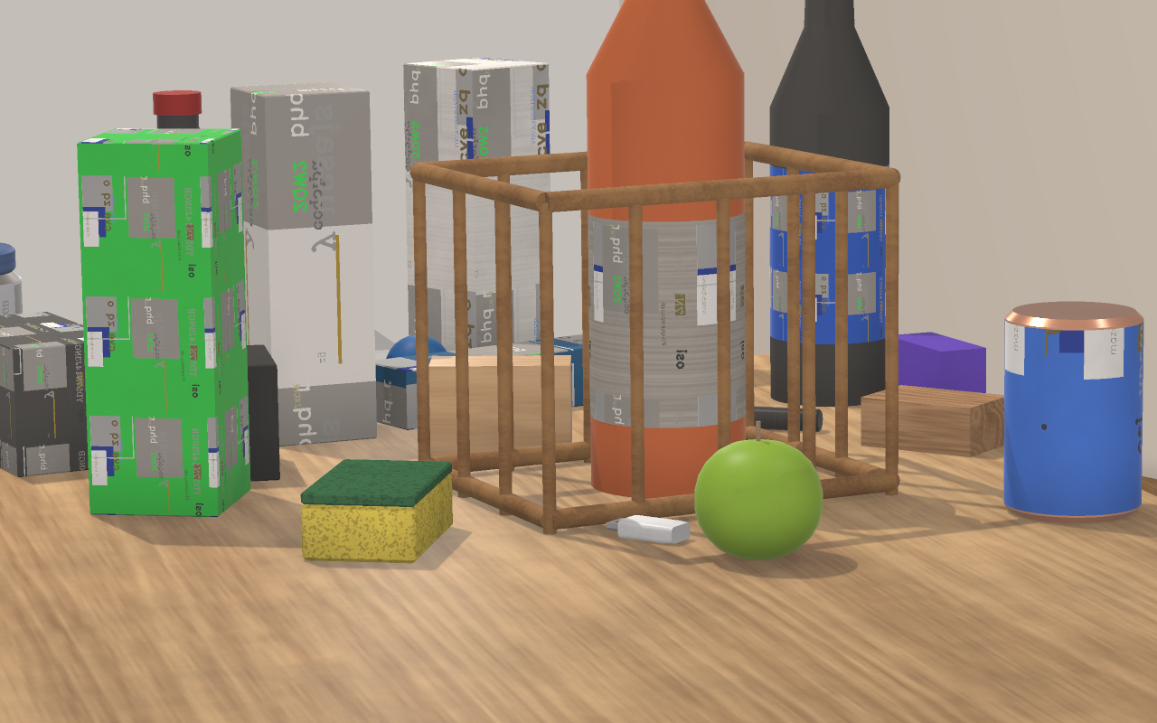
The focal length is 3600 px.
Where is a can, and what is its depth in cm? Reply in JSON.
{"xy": [1073, 411], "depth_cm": 190.9}
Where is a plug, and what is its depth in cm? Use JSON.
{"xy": [651, 529], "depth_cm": 188.7}
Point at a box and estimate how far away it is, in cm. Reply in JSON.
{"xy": [42, 395], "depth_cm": 208.3}
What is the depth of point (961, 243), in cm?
717.4
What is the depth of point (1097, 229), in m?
6.87
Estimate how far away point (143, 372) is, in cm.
195.9
